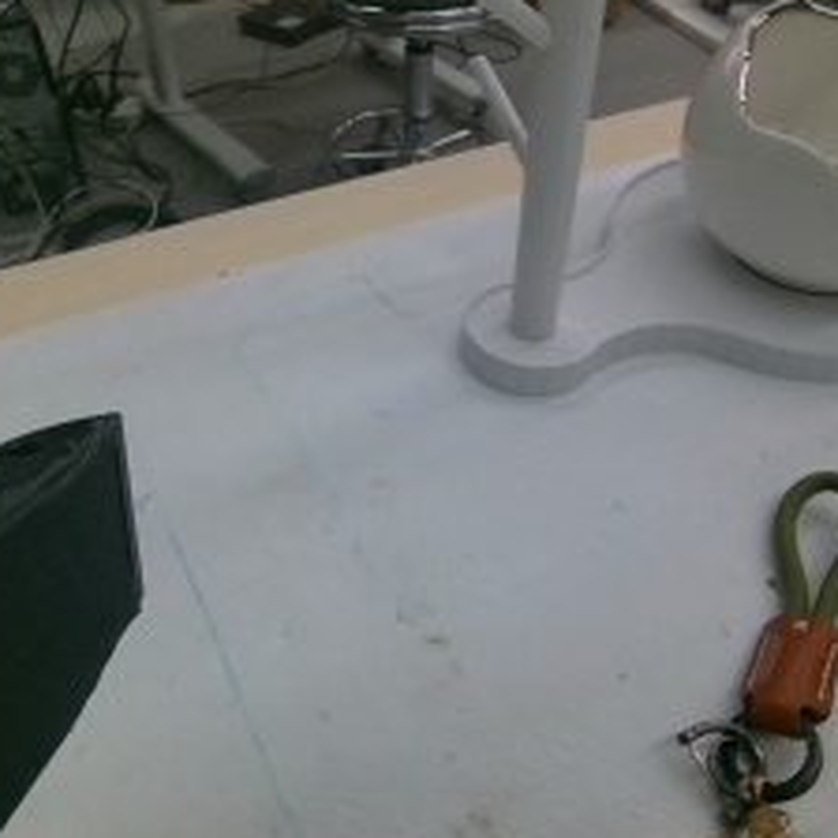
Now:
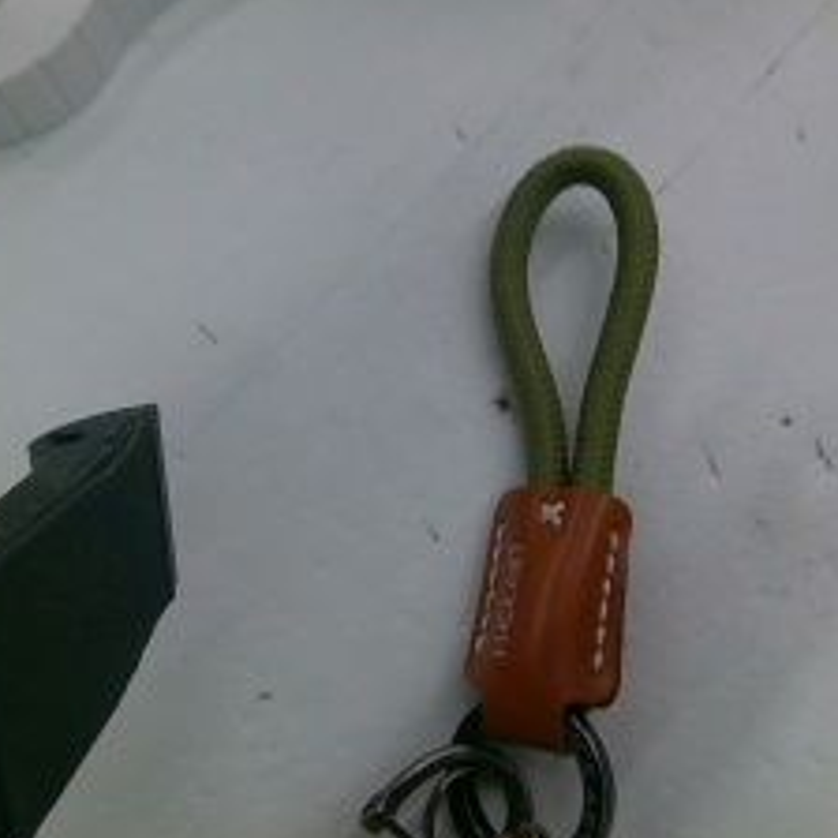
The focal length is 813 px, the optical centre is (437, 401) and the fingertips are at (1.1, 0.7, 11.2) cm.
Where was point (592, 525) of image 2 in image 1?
[824, 635]
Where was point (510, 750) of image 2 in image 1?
[757, 745]
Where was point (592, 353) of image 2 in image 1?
[827, 570]
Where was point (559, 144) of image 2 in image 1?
[822, 468]
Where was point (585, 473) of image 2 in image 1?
[820, 616]
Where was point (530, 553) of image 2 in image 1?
[788, 641]
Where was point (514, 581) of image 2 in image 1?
[776, 652]
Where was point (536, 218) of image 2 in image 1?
[805, 500]
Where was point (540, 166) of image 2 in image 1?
[812, 475]
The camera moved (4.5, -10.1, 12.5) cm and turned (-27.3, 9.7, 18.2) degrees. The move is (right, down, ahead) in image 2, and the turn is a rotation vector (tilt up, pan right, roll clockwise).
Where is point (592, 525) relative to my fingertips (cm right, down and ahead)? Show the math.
Match in image 1: (824, 635)
Lens distortion: small
Corrected for the turn = (824, 635) rotated by (27.3, -9.7, -18.2) degrees = (659, 137)
Disparity in y = 137 − 525 = -388 px
Pixels from centre = 137 − 401 = -264 px
Depth = (focal length × move down − pixels from centre × move ahead) ÷ disparity = (813 × (-10.1) − (-264) × 12.5) ÷ (-388) = (-8211.3 − (-3300)) ÷ (-388) = -4911.3 ÷ (-388) = 12.7 cm
Right of the camera = (x − centre x) × depth ÷ focal length = (592 − 437) × 12.7 ÷ 813 = 2.4 cm
Down from the camera = (y − centre y) × depth ÷ focal length = (525 − 401) × 12.7 ÷ 813 = 1.9 cm
Offset = (right, down, depth) − fingertips = (2.4, 1.9, 12.7) − (1.1, 0.7, 11.2) = (1.3, 1.2, 1.5) cm
Between the fingers? maybe
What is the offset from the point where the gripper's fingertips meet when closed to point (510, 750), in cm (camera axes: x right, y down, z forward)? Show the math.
Match in image 1: (757, 745)
Lens distortion: small
Corrected for the turn = (757, 745) rotated by (27.3, -9.7, -18.2) degrees = (617, 255)
Disparity in y = 255 − 750 = -495 px
Pixels from centre = 255 − 401 = -146 px
Depth = (focal length × move down − pixels from centre × move ahead) ÷ disparity = (813 × (-10.1) − (-146) × 12.5) ÷ (-495) = (-8211.3 − (-1825)) ÷ (-495) = -6386.3 ÷ (-495) = 12.9 cm
Right of the camera = (x − centre x) × depth ÷ focal length = (510 − 437) × 12.9 ÷ 813 = 1.2 cm
Down from the camera = (y − centre y) × depth ÷ focal length = (750 − 401) × 12.9 ÷ 813 = 5.5 cm
Offset = (right, down, depth) − fingertips = (1.2, 5.5, 12.9) − (1.1, 0.7, 11.2) = (0.1, 4.8, 1.7) cm
Between the fingers? no
